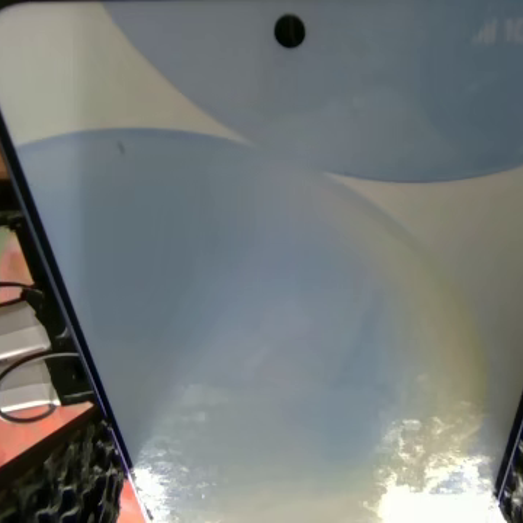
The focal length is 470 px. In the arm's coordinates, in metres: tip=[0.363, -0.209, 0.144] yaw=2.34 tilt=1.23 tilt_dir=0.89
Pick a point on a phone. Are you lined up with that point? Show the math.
Phone: at (307, 167)
Spot straight below the gripper: (317, 429)
Error right in the image ~ 0.014 m, after correcting for the viewing angle (in raw pixels, the point is left of the landing spot)
Error up in the image ~ 0.033 m
Image right, in the arm's axes = (cos(yaw), sin(yaw)) = (cos(2.34), sin(2.34)) = (-0.696, 0.718)
Image up, in the arm's axes = (-sin(yaw), cos(yaw)) = (-0.718, -0.696)
Move = error right * image right + error up * image up = 0.014 * (-0.696, 0.718) + 0.033 * (-0.718, -0.696) = (-0.033, -0.013) m
Target = tip + move = (0.363, -0.209) + (-0.033, -0.013) = (0.330, -0.222) m
Length of the move = sqrt((-0.033)**2 + (-0.013)**2) = 0.035 m
Lined up (within 0.02 m)? 0.035 >= 0.02, so no
